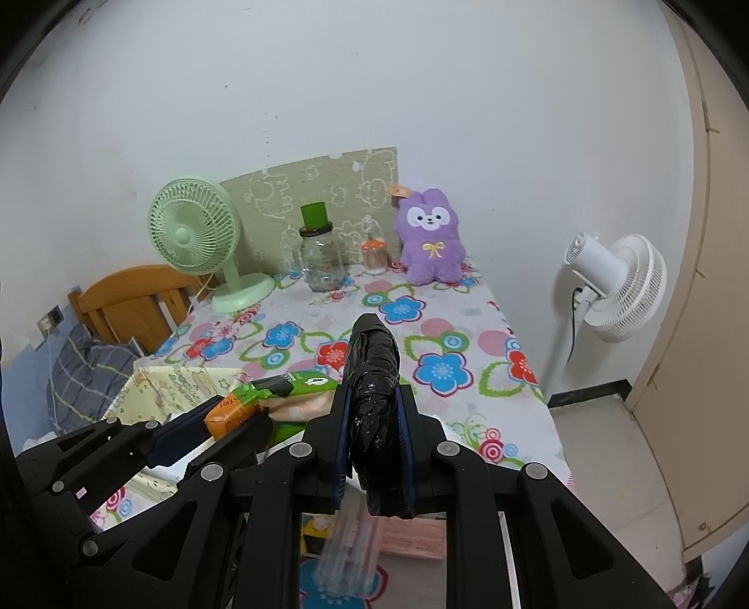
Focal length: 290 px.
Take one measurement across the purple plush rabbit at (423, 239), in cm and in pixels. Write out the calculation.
Actual span ≈ 12.1 cm
Endpoints: (402, 243), (458, 233)
Apparent span = sqrt((458 - 402)^2 + (243 - 233)^2) = 57 px
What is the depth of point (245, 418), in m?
0.12
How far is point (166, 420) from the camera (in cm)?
32.9
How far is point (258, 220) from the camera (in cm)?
67.8
